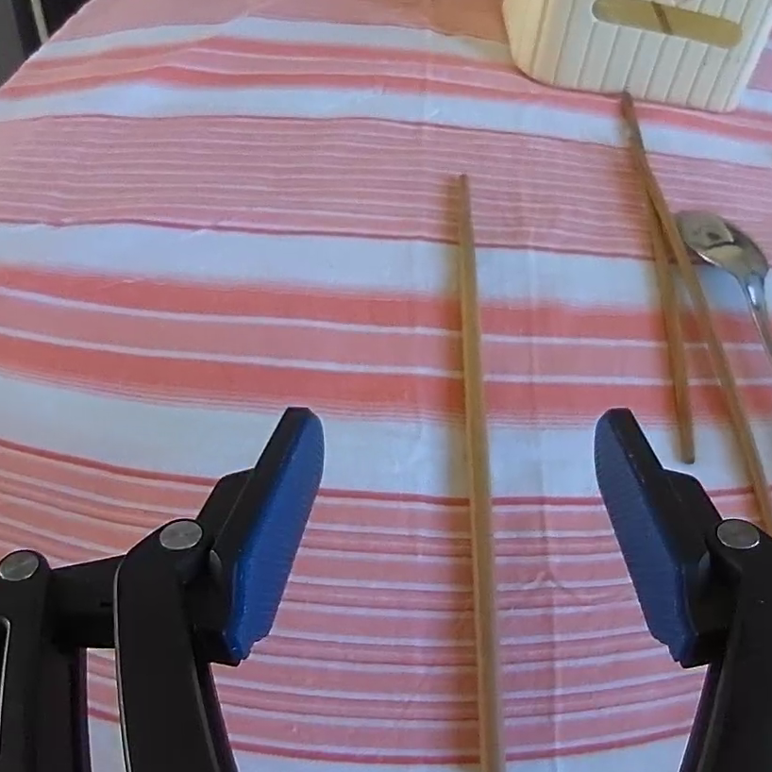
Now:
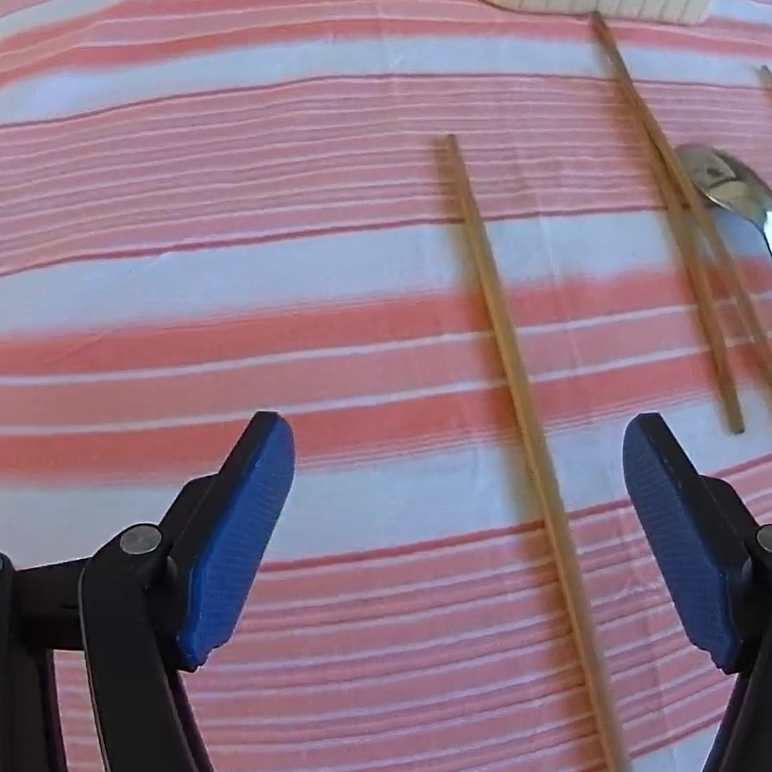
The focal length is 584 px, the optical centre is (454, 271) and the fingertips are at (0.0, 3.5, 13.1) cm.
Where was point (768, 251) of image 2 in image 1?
[750, 308]
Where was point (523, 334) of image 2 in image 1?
[488, 339]
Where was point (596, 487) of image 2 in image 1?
[527, 480]
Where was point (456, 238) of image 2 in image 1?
[447, 256]
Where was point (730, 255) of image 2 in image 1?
[710, 307]
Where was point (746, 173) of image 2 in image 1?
[743, 239]
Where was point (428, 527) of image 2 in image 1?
[358, 478]
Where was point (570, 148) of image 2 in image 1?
[572, 199]
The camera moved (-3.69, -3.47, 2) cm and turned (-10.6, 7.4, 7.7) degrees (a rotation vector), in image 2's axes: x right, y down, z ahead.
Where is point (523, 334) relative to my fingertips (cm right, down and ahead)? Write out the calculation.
Same point in image 1: (488, 339)
Lens distortion: small
With the camera's turn undone = (488, 339) rotated by (10.6, -7.4, -7.7) degrees = (414, 231)
Parallax in x = 414 − 523 = -109 px
Pixels from centre = 414 − 454 = -40 px
Depth = (focal length × move right − pixels from centre × move ahead) / parallax = (584 × (-3.69) − (-40) × 2) / (-109) = (-2154.96 − (-80)) / (-109) = -2074.96 / (-109) = 19.0 cm
Right of the camera = (x − centre x) × depth / focal length = (523 − 454) × 19.0 / 584 = 2.2 cm
Down from the camera = (y − centre y) × depth / focal length = (334 − 271) × 19.0 / 584 = 2.0 cm
From the fingertips = (right, down, depth) − fingertips = (2.2, 2.0, 19.0) − (0.0, 3.5, 13.1) = (2.2, -1.5, 5.9) cm
Would the fingertips close on that exact spot? no
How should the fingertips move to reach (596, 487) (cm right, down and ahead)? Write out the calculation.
Same point in image 1: (527, 480)
Lens distortion: significant, but it mostly cancels in the depth
With the camera's turn undone = (527, 480) rotated by (10.6, -7.4, -7.7) degrees = (468, 357)
Parallax in y = 357 − 487 = -130 px
Pixels from centre = 357 − 271 = 86 px
Depth = (focal length × move down − pixels from centre × move ahead) / parallax = (584 × (-3.47) − 86 × 2) / (-130) = (-2026.48 − 172) / (-130) = -2198.48 / (-130) = 16.9 cm
Right of the camera ≈ 4.4 cm
Down from the camera ≈ 6.7 cm
From the fingertips = (right, down, depth) − fingertips = (4.4, 6.7, 16.9) − (0.0, 3.5, 13.1) = (4.4, 3.2, 3.8) cm
Would the fingertips close on that exact spot? no
